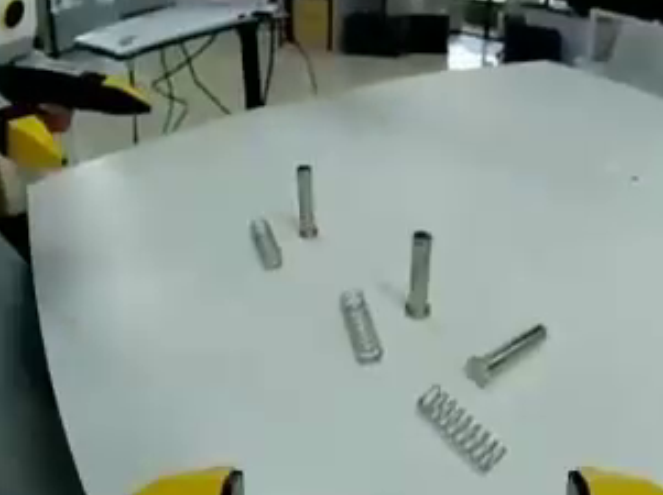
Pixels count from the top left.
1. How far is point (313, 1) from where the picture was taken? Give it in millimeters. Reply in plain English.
The estimated depth of point (313, 1) from the camera is 4872 millimeters.
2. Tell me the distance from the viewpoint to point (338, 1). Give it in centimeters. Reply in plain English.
In this image, the depth of point (338, 1) is roughly 471.9 centimeters.
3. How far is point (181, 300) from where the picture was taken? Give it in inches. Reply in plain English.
Seen from the camera, point (181, 300) lies at a depth of 12.7 inches.
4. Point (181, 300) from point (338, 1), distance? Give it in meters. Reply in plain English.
As the crow flies, point (181, 300) to point (338, 1) is 5.210 meters.
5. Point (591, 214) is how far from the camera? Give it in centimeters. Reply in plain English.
The range from the camera to point (591, 214) is 39.9 centimeters.
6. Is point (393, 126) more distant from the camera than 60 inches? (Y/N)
N
